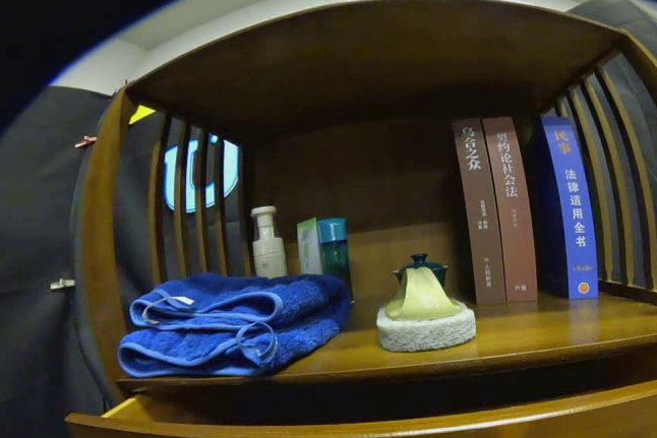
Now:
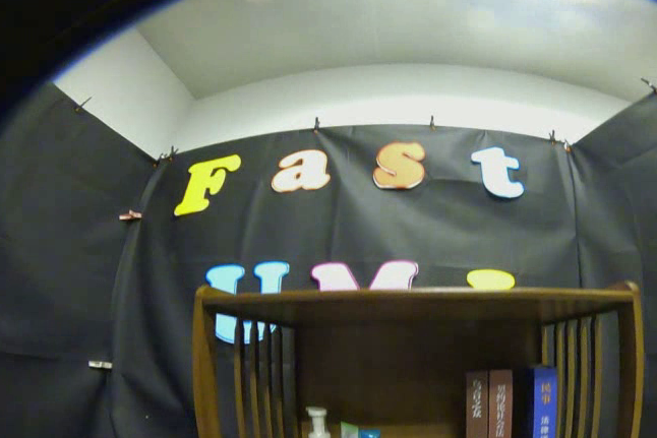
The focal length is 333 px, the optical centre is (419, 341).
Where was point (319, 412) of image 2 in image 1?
[265, 209]
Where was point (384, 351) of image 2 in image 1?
[350, 147]
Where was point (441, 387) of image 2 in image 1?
[426, 174]
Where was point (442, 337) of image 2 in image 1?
[421, 126]
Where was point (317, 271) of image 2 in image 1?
hidden
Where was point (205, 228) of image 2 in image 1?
[161, 121]
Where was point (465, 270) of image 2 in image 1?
hidden
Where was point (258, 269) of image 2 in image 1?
hidden
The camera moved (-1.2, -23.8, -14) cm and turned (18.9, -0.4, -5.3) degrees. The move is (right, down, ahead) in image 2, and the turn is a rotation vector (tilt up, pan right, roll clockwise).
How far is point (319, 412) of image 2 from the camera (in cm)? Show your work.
Same point in image 1: (265, 209)
Lens distortion: too large to triangulate
Depth ≈ 57.9 cm
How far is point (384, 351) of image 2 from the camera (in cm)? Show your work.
Same point in image 1: (350, 147)
Lens distortion: too large to triangulate
Depth ≈ 70.2 cm
